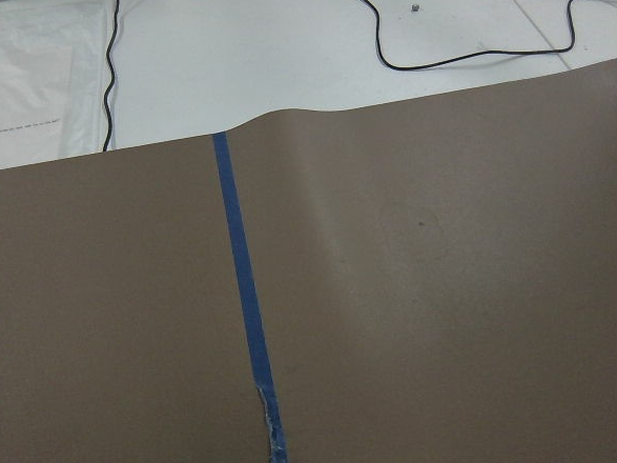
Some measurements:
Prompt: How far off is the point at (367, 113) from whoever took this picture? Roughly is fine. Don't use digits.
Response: Three hundred eighty-five millimetres.

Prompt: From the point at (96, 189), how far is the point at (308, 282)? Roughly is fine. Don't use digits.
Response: One hundred sixty-seven millimetres.

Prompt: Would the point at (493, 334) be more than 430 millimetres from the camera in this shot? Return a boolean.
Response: False

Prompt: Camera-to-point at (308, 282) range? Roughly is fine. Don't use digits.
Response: Three hundred three millimetres.

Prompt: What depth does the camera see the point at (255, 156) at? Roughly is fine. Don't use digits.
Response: Three hundred sixty-one millimetres.

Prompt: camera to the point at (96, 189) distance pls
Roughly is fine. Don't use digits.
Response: Three hundred forty-five millimetres.

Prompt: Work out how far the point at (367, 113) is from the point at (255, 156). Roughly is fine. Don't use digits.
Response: Ninety-six millimetres.

